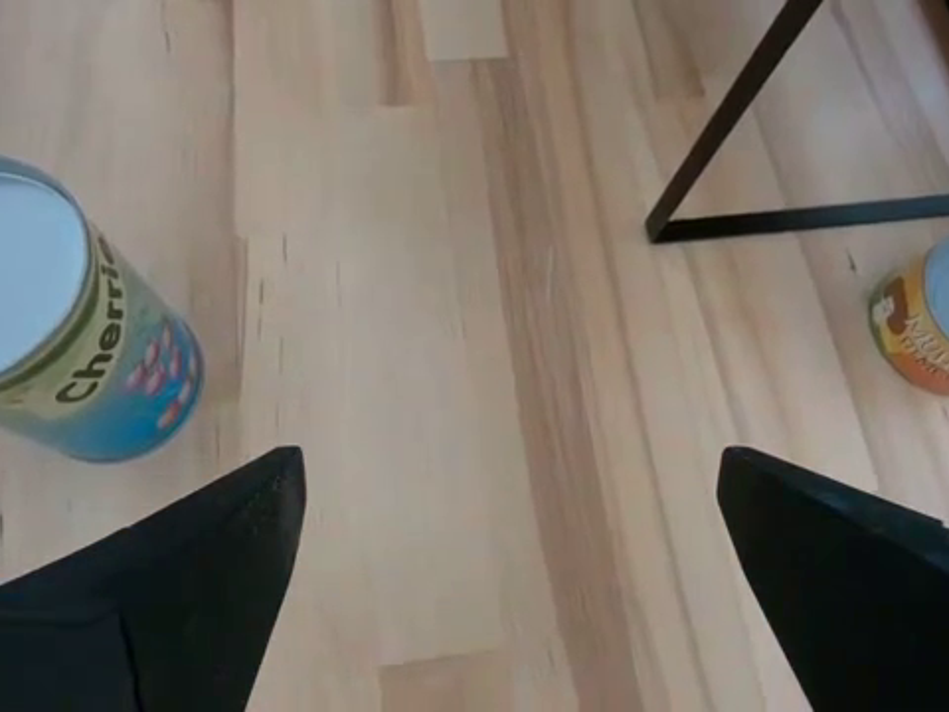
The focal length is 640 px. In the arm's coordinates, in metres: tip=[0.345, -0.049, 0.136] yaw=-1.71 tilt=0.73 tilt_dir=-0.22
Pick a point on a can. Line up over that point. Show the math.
Can: at (2, 323)
Where the gripper would land: (462, 547)
Offset right in the picture: about -0.122 m
Offset up in the picture: about 0.043 m
Picture right, in the arm's axes = (cos(yaw), sin(yaw)) = (cos(-1.71), sin(-1.71)) = (-0.139, -0.990)
Picture up, in the arm's axes = (-sin(yaw), cos(yaw)) = (0.990, -0.139)
Move = offset right * picture right + offset up * picture up = -0.122 * (-0.139, -0.990) + 0.043 * (0.990, -0.139) = (0.060, 0.115) m
New position = tip + move = (0.345, -0.049) + (0.060, 0.115) = (0.405, 0.066) m
Length of the move = sqrt(0.060^2 + 0.115^2) = 0.130 m
Lined up already (within 0.02 m)? 0.130 >= 0.02, so no
